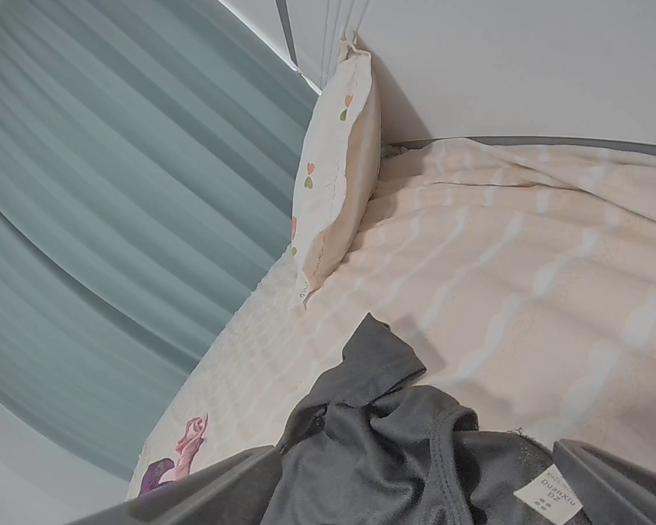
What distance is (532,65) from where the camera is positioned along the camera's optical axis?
176mm

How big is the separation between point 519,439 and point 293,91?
1538mm

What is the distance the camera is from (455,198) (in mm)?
352

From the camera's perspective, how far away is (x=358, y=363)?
0.769 ft

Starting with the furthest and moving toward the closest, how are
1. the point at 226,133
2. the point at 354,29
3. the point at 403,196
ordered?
the point at 226,133, the point at 403,196, the point at 354,29

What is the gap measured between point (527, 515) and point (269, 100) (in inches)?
61.86

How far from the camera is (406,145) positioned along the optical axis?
641 millimetres

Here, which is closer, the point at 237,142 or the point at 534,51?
the point at 534,51

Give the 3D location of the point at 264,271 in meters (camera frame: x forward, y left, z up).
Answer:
(1.595, 0.332, -0.044)

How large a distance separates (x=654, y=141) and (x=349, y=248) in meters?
0.452

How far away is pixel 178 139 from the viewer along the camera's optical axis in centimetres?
136.0

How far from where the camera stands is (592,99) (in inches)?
5.74

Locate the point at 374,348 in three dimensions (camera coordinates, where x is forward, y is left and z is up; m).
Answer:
(0.238, -0.037, -0.071)

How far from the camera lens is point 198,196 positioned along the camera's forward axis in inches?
57.23

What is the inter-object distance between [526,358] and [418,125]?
0.460 metres

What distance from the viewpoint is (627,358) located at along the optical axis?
9.1 cm

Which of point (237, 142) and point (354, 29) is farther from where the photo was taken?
point (237, 142)

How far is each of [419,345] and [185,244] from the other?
59.94 inches

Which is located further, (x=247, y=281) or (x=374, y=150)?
(x=247, y=281)

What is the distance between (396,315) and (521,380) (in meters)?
0.160

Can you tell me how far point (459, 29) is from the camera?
215 millimetres

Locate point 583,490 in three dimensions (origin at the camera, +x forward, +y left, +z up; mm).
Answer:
(47, -67, -63)

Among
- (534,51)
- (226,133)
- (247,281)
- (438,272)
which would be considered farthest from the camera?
(247,281)
